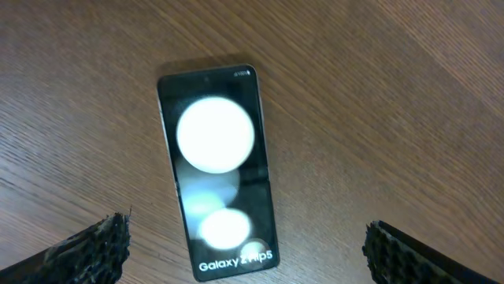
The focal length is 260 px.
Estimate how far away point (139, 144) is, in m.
0.191
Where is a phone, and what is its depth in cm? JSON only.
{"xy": [217, 170], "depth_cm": 19.3}
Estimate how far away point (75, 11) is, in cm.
17.3
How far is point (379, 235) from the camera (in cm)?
9.1
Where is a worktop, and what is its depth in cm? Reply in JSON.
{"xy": [394, 94], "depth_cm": 20.8}
